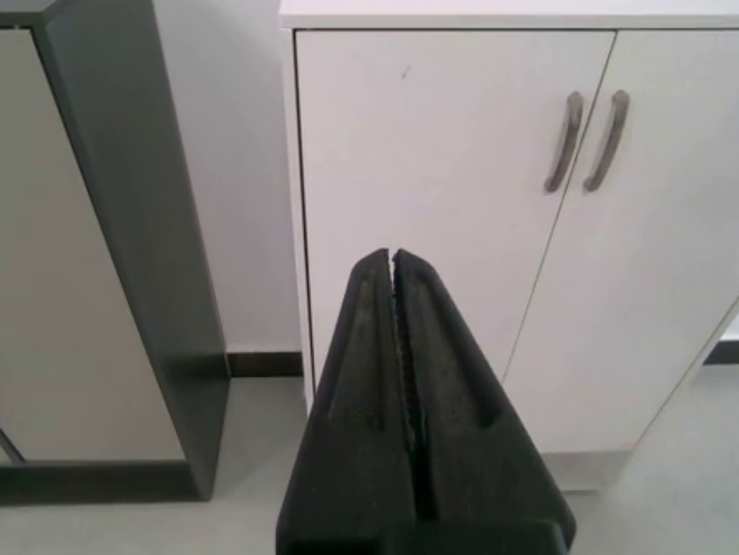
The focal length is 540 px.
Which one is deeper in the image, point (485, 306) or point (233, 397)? I think point (233, 397).
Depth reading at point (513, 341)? That's 576 millimeters.
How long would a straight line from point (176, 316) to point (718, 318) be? I get 589 millimeters.
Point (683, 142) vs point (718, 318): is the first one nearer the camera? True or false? true
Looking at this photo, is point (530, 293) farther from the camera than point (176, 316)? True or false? false
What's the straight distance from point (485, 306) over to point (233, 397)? 524 millimeters or so.
